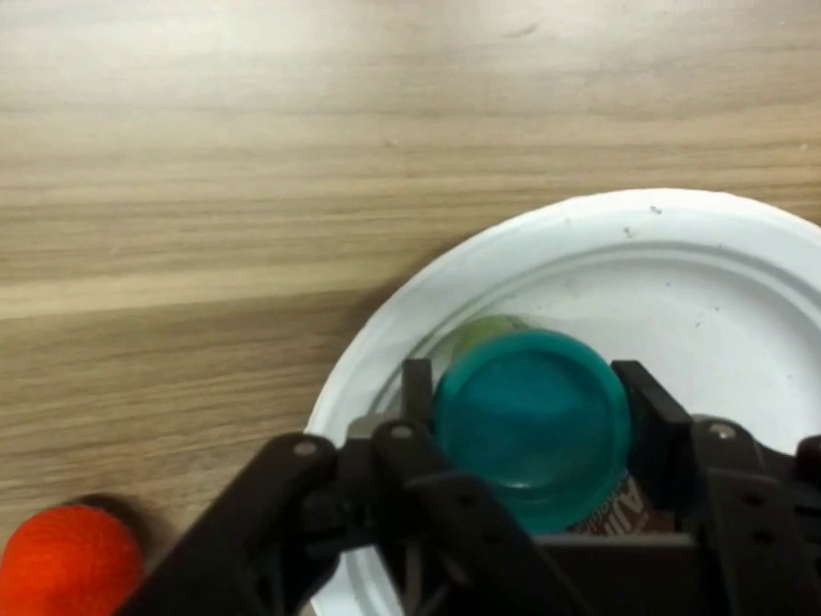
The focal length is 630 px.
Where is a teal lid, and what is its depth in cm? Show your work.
Pixel: (529, 399)
Edges: (464, 354), (614, 489)
Apparent span = sqrt((614 - 464)^2 + (489 - 354)^2) = 202 px
Physical span: about 5.1 cm
Depth = focal length * physical span / apparent span = 630 * 5.1 / 202 = 15.9 cm
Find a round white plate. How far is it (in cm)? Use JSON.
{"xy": [693, 281], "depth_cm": 20.6}
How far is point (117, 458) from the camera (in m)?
0.218
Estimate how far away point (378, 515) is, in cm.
11.8
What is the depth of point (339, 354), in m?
0.213
